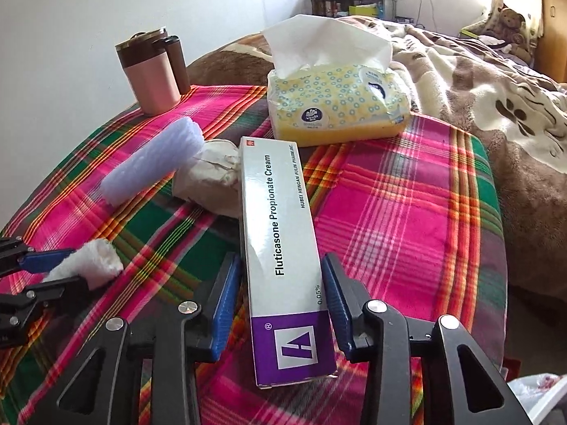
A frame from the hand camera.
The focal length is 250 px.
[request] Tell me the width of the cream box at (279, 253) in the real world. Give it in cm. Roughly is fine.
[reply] 3 centimeters
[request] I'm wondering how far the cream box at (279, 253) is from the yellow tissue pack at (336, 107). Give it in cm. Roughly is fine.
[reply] 14 centimeters
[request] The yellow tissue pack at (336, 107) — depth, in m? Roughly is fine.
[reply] 0.20 meters
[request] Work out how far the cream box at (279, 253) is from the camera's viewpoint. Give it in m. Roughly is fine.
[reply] 0.11 meters
